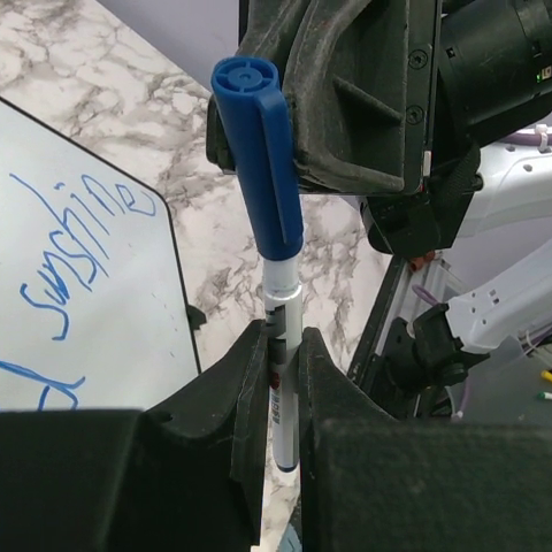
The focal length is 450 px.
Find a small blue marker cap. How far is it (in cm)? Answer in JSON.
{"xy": [245, 83], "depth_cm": 8.0}
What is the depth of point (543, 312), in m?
0.458
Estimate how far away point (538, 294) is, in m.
0.445
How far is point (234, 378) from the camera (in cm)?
9.8
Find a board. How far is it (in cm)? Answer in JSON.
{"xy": [59, 301], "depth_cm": 34.9}
